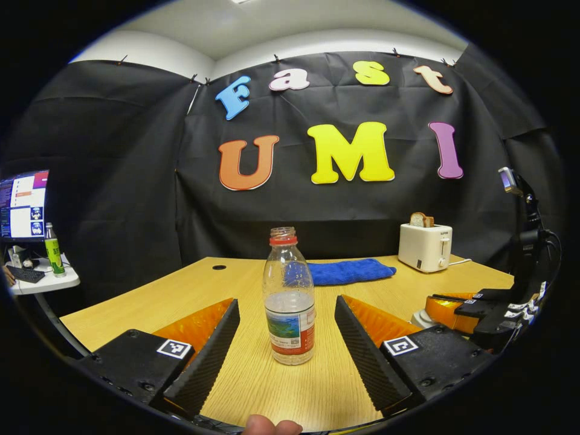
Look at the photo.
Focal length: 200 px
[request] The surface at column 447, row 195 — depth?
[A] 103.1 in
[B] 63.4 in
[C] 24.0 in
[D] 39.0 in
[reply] C
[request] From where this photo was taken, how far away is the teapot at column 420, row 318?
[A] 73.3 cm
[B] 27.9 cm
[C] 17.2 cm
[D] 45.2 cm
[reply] C
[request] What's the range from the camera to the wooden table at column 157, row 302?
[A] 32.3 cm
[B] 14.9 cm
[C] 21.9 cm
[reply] A
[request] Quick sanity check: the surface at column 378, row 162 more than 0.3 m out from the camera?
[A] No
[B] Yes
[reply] B
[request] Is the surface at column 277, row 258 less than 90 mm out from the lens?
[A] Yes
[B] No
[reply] B
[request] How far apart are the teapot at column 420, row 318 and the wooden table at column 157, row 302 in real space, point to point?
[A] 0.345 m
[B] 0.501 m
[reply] B
